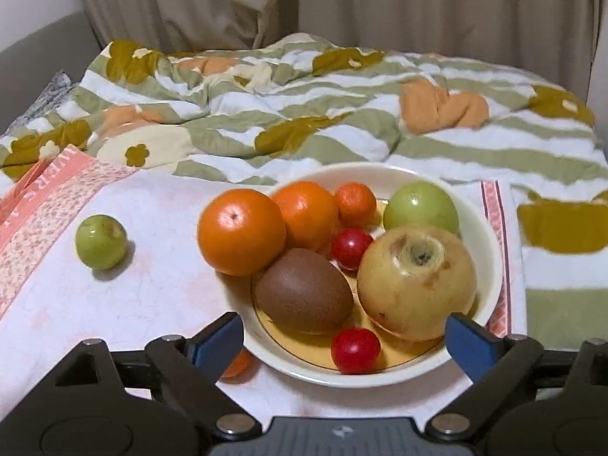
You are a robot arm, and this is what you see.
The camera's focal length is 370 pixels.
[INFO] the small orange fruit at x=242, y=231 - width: 5.9 centimeters
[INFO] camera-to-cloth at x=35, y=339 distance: 24.1 centimeters
